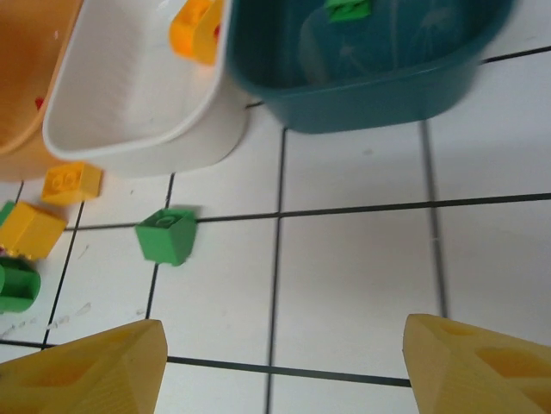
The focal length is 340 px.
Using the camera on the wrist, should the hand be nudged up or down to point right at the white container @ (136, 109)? Up
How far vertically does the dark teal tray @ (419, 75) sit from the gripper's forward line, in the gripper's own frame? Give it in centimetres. Up by 5.7 cm
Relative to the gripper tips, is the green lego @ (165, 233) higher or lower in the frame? Higher
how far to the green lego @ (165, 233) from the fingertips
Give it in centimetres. 16.1 cm
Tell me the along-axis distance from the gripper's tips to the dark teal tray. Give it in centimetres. 11.4 cm
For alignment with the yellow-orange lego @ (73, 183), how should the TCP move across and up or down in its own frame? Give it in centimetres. Left by 18.2 cm, down by 4.0 cm
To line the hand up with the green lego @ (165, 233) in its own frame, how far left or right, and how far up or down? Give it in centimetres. Left by 7.8 cm, down by 4.6 cm
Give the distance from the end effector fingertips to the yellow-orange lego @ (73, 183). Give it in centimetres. 28.2 cm
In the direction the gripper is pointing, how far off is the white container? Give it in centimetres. 27.4 cm
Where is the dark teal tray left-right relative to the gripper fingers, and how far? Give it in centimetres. Right by 7.0 cm
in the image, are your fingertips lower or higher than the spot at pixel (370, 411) Higher
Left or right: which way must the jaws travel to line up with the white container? Left
